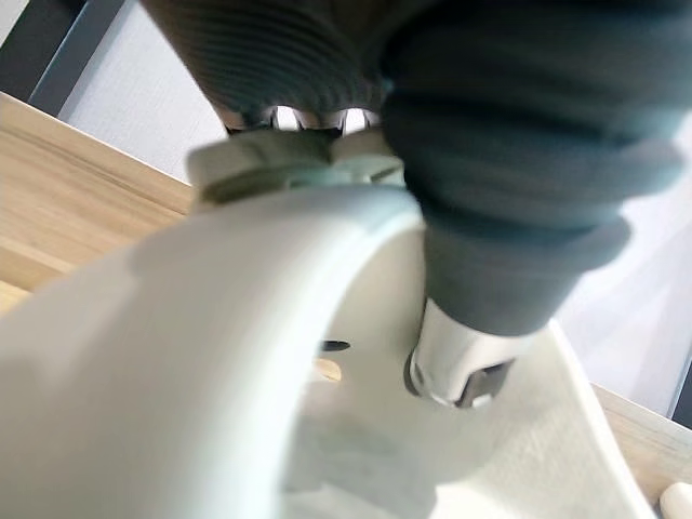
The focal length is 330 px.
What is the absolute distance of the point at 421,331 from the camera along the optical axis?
0.081 meters

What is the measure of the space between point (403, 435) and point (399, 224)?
0.171ft

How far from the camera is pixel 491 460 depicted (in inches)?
2.97

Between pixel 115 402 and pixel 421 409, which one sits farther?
pixel 421 409

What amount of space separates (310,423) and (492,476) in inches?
2.55

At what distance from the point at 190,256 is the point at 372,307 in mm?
44

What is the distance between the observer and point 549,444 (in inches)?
3.05

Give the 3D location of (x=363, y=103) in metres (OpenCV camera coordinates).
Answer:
(0.002, -0.036, 0.072)

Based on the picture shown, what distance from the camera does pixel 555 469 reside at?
77mm

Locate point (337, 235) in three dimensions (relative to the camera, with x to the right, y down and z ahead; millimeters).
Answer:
(-4, -7, 63)

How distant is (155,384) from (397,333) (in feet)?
0.185

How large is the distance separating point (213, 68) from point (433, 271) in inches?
2.27

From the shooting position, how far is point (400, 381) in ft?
0.332

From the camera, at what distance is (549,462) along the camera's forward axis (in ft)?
0.258

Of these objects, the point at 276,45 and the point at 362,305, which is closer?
the point at 276,45

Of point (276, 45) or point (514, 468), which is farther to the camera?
point (514, 468)

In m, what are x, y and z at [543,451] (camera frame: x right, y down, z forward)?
(0.045, 0.044, 0.079)

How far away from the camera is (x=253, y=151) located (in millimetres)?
79

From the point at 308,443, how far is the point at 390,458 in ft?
0.151

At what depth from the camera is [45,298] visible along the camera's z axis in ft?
0.331

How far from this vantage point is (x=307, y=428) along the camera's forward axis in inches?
4.69
